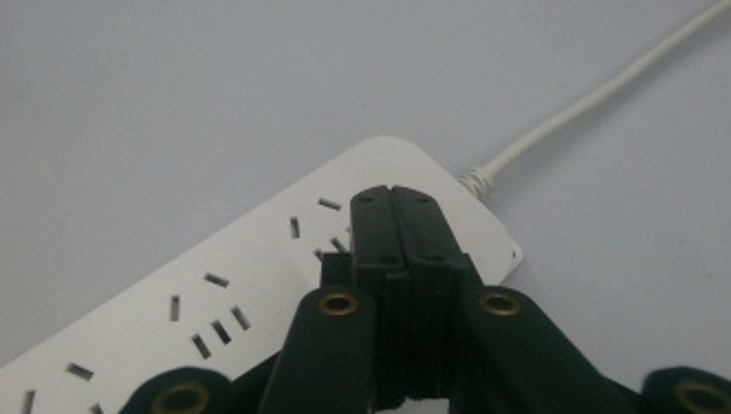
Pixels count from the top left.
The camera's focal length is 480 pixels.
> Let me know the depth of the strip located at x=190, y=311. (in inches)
5.3in.
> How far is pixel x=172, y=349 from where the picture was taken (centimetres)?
13.0cm.
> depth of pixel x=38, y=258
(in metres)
0.174m.
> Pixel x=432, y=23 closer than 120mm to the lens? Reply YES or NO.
NO.
